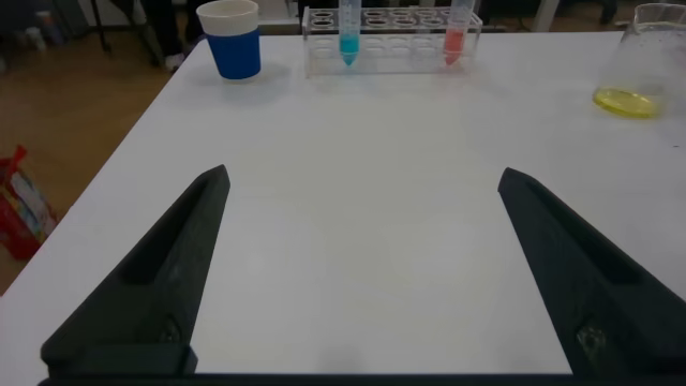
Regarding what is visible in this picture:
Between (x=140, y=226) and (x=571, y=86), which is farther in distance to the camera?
(x=571, y=86)

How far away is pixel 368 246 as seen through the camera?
27.9 cm

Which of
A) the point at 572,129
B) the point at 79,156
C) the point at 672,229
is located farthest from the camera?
the point at 79,156

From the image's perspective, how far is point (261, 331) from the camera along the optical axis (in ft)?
0.755

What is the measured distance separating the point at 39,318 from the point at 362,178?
0.891 feet

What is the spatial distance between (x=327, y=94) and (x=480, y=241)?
27.7 cm

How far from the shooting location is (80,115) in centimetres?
179.5

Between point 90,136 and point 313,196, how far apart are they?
1.791 meters

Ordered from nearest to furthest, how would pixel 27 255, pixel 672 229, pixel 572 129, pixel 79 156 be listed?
pixel 672 229 < pixel 572 129 < pixel 27 255 < pixel 79 156

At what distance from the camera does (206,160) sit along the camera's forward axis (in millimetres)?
360

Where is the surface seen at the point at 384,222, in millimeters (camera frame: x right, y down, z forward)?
(40, 26, 297)

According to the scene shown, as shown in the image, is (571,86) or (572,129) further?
(571,86)

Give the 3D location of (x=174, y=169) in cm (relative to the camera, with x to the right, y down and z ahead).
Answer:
(-16.5, -2.2, 34.9)

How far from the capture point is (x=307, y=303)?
24.4 centimetres

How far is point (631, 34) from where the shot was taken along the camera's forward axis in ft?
1.223

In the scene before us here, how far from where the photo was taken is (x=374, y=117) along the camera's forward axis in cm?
41.8

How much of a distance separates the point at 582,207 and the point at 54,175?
1.819m

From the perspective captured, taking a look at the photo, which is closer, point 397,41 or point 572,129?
point 572,129

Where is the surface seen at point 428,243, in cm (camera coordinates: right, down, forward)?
(7.4, 4.2, 28.0)

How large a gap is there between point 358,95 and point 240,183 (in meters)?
0.209

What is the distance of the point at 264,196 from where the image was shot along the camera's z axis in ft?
1.053

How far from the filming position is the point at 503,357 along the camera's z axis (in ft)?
0.711

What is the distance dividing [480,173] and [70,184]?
1.624 meters
